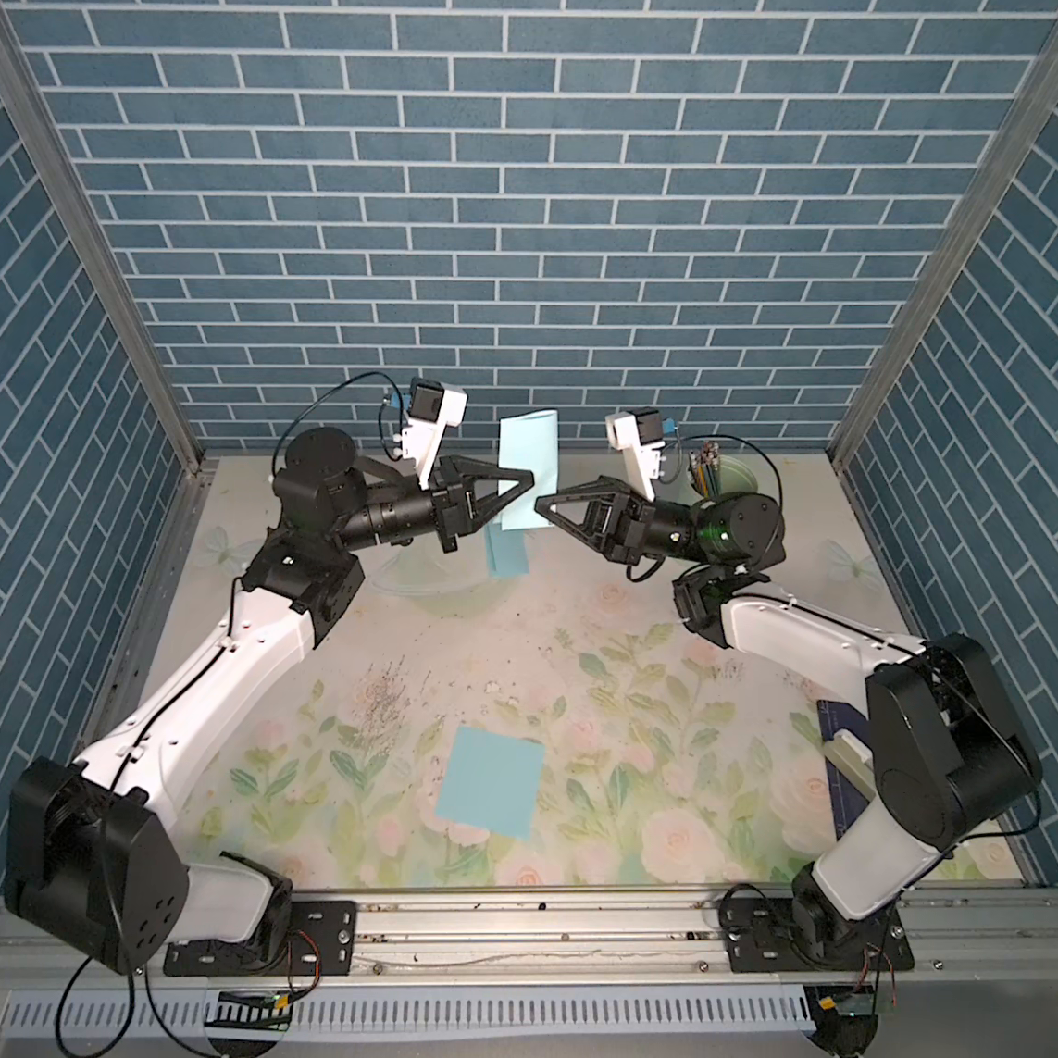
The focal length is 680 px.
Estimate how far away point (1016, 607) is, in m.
0.86
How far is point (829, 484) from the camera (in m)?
1.22
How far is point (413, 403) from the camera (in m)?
0.58
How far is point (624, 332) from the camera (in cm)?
107.5
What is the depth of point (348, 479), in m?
0.55
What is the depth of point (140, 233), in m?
0.95
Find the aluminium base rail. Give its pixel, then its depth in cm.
(1055, 937), 77.0 cm
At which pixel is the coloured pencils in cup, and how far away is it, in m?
(703, 465), 0.981 m
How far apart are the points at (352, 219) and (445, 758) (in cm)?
73.5
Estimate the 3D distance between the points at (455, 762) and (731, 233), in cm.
81.0
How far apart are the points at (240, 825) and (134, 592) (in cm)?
44.7
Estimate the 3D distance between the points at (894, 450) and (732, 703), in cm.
53.3
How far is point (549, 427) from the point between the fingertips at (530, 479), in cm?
5.2
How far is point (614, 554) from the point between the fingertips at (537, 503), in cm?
9.0
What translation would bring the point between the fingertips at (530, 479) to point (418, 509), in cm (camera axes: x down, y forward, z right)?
2.9, -4.1, -10.2
